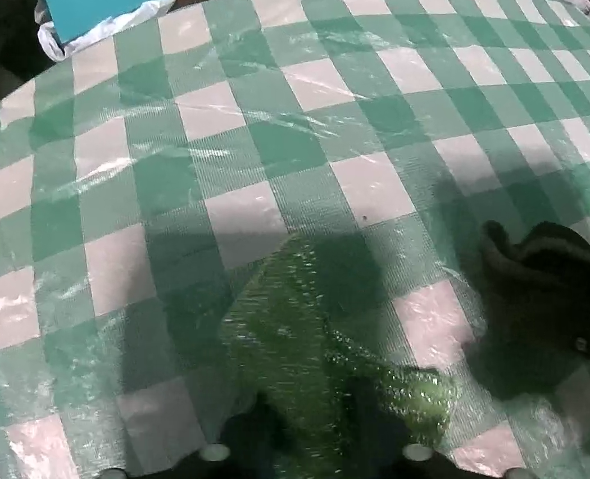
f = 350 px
**Say which is more distant from the camera: the point at pixel column 309, row 369 or the spot at column 284, row 140.**
The spot at column 284, row 140.

**What's the additional depth of the checked tablecloth at pixel column 258, row 89 compared with the spot at column 193, row 431?**
About 2 inches.

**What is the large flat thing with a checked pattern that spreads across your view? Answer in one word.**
Tablecloth

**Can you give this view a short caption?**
A shiny green item lies on a checked cloth under a clear plastic cover.

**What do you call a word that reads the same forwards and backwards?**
A palindrome.

**Next: the spot at column 553, row 314 or the spot at column 76, row 270, which is closer to the camera?**
The spot at column 553, row 314.

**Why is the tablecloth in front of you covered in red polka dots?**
It isn't; it has green and whitish checks.

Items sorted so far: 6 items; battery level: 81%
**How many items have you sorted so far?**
I have sorted 6 items so far.

